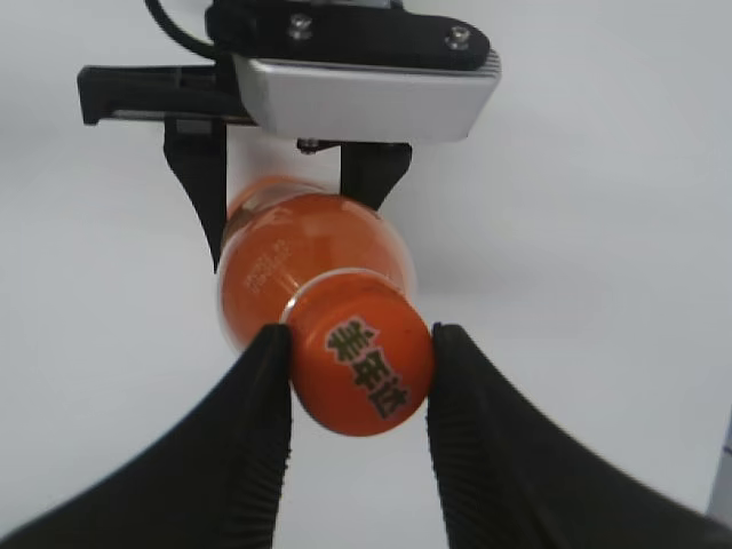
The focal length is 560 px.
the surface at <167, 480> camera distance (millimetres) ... 68
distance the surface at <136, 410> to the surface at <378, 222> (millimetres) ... 240
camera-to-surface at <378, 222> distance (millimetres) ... 167
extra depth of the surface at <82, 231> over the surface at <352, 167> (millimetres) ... 62
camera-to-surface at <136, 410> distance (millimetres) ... 334
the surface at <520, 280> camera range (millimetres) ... 376
